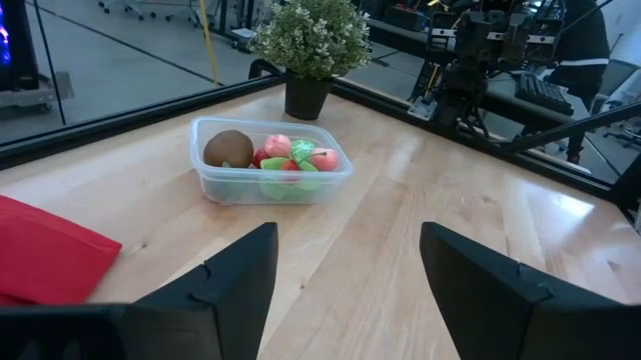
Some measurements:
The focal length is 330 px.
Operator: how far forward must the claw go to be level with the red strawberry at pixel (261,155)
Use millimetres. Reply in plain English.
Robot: 279mm from the fingertips.
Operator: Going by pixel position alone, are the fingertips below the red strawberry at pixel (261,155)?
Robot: Yes.
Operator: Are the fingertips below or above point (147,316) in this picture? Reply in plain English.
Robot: In the picture, the fingertips are above point (147,316).
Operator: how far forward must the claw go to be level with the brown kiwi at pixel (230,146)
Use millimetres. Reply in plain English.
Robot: 255mm from the fingertips.
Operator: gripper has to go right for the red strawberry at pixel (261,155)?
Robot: No
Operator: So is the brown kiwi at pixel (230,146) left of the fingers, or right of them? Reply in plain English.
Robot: Left!
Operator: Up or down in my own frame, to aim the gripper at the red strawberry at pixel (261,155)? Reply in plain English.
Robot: Go down.
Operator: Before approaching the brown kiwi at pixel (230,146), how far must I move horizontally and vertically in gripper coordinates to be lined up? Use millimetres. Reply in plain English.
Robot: Move 113mm left and 29mm down.
